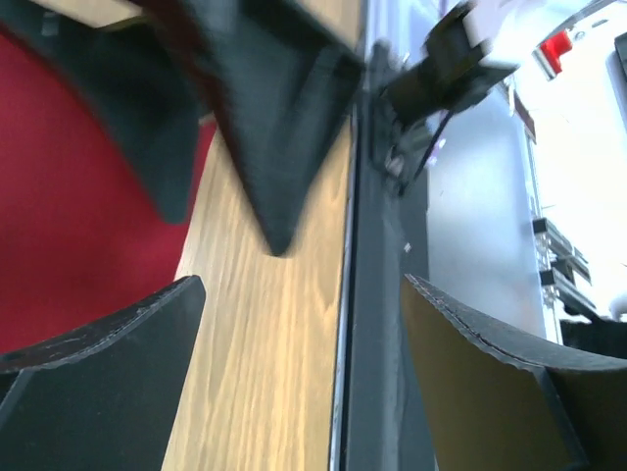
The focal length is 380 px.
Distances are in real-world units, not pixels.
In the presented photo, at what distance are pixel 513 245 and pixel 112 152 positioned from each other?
0.636 m

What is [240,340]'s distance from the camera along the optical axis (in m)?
0.266

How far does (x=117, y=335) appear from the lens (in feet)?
0.290

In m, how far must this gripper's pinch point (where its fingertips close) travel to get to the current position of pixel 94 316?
0.127

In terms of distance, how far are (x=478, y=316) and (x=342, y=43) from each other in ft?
0.332

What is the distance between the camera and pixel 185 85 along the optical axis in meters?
0.186

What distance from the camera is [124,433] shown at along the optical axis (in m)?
0.090

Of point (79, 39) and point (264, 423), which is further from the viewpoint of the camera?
point (264, 423)

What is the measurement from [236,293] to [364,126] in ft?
0.828

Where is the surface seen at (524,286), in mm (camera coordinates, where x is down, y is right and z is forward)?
(76, 351, 642)

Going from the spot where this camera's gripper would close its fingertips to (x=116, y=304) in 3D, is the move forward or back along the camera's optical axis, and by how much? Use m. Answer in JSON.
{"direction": "forward", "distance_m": 0.061}

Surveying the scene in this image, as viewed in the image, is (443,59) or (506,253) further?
(506,253)

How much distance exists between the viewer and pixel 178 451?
0.726ft

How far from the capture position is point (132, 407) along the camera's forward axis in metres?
0.094

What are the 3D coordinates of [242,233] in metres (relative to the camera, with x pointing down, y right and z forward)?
(-0.006, -0.055, 0.288)

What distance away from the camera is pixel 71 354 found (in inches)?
2.97

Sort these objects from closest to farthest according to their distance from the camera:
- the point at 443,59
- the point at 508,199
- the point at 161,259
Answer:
the point at 161,259, the point at 443,59, the point at 508,199

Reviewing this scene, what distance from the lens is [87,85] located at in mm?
159

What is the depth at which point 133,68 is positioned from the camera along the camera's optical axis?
0.551 ft

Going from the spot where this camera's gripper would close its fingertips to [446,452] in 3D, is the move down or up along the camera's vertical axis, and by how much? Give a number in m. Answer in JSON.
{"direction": "down", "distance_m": 0.040}

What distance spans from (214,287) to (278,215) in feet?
0.462

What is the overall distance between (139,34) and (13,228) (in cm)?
11.4

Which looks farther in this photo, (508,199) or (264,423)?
(508,199)

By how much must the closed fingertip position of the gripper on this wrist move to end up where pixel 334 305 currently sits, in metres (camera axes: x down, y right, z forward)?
(0.040, 0.022, 0.187)

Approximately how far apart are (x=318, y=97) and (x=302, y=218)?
0.045m

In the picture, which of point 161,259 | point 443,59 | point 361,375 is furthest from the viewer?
point 443,59

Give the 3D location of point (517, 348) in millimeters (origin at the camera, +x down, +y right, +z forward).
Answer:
(21, 39, 74)
